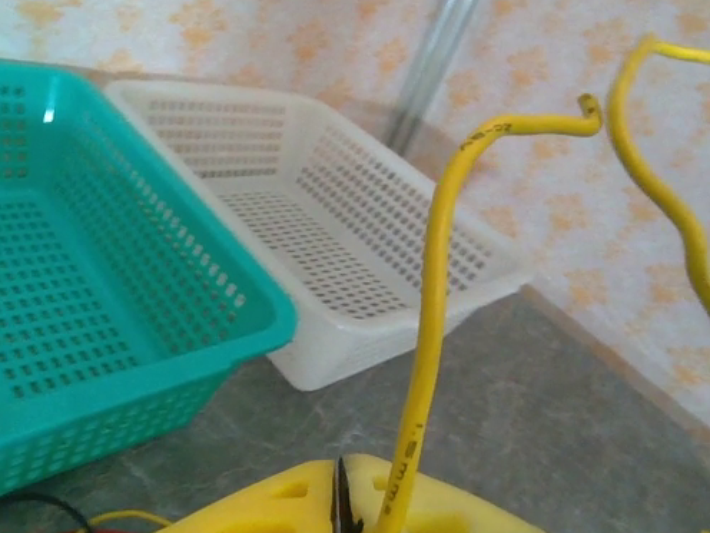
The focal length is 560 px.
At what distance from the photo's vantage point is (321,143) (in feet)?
2.127

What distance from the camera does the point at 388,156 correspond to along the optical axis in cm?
59.8

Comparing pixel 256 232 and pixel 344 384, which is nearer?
pixel 344 384

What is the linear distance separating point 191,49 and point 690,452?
0.632 metres

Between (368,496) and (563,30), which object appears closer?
(368,496)

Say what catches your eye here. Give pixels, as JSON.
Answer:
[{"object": "yellow cable", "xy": [427, 320]}]

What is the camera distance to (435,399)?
18.61 inches

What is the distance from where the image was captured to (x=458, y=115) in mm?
782

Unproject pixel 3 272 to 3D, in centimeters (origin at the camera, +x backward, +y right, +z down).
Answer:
(-40.1, -25.5, 0.5)

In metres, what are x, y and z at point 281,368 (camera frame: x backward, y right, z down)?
(-0.416, -0.055, 0.076)

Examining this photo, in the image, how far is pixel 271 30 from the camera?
1.985ft

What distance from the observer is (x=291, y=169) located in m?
0.665

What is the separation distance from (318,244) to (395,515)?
1.733ft

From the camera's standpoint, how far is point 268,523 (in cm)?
7.0

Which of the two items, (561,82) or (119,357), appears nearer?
(119,357)

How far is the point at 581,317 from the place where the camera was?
704mm

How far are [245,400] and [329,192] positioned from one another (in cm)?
30.6

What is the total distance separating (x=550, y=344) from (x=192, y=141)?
43.6cm
